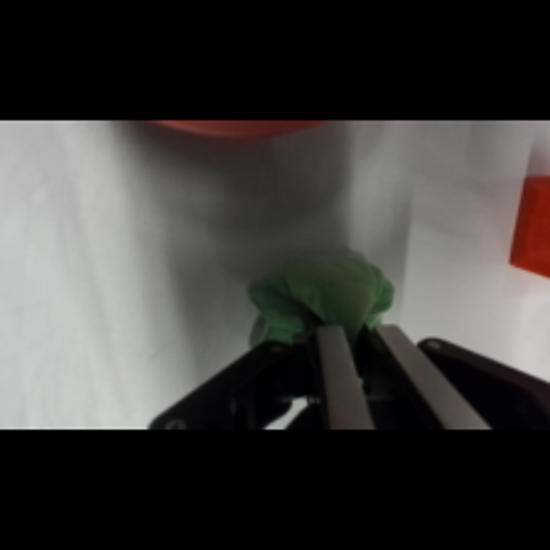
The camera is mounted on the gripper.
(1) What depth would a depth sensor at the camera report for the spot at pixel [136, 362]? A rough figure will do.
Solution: 19 centimeters
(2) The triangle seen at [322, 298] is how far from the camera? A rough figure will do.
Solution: 13 centimeters
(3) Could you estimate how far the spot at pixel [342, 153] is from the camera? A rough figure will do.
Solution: 16 centimeters
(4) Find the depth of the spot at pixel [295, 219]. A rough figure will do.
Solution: 17 centimeters
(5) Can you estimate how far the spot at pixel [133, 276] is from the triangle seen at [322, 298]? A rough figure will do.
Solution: 11 centimeters
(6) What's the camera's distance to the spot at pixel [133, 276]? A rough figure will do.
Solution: 17 centimeters
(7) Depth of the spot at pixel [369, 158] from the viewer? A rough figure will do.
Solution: 16 centimeters
